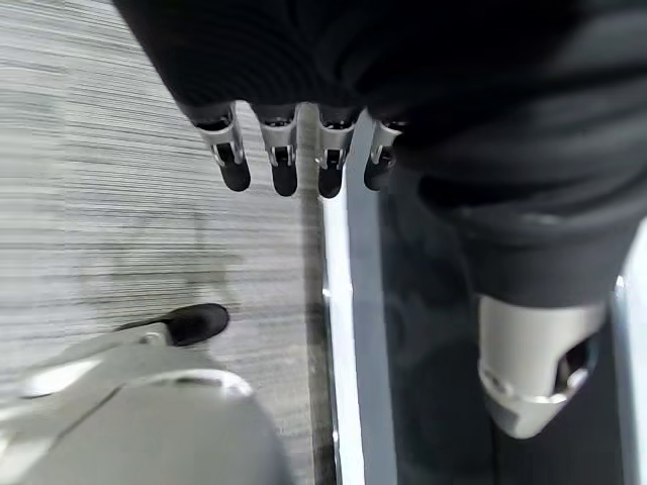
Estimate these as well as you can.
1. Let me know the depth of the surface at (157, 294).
569 millimeters
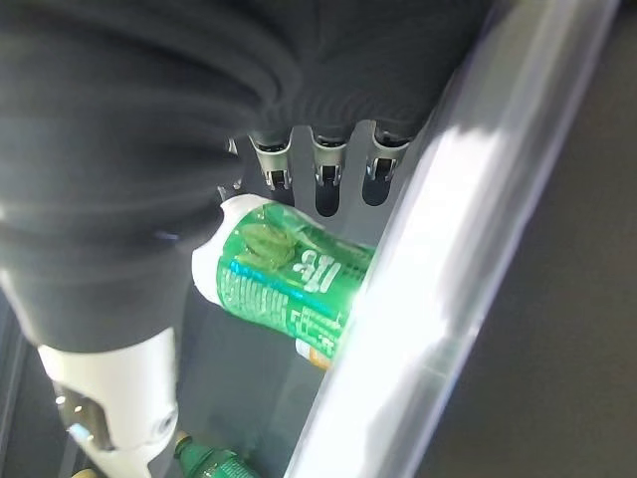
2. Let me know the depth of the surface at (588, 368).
91 millimeters
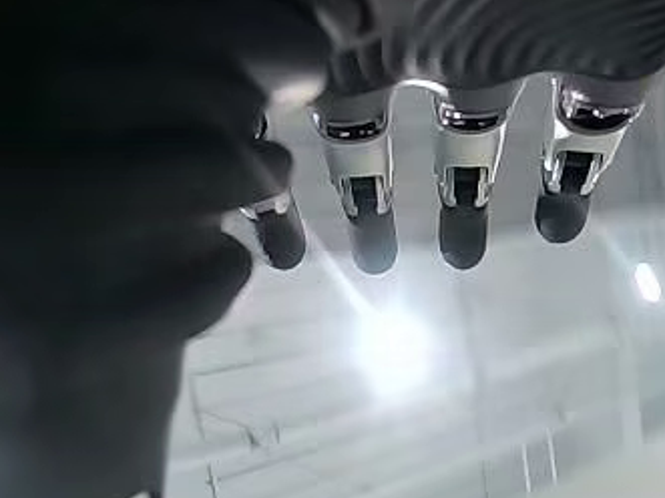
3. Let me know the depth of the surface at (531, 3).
77 millimeters
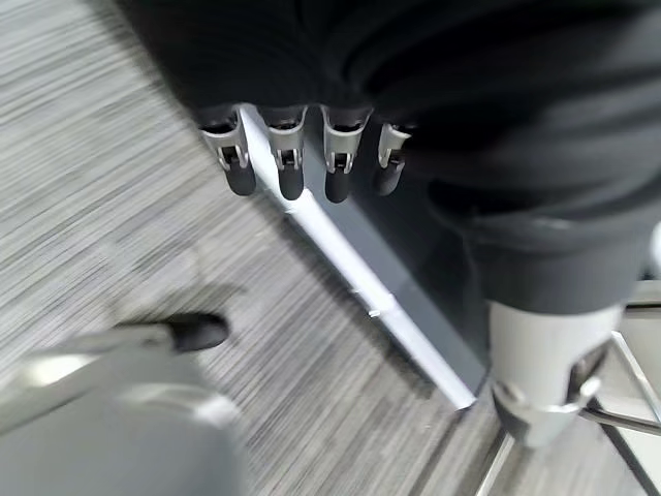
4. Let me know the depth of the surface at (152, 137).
591 millimeters
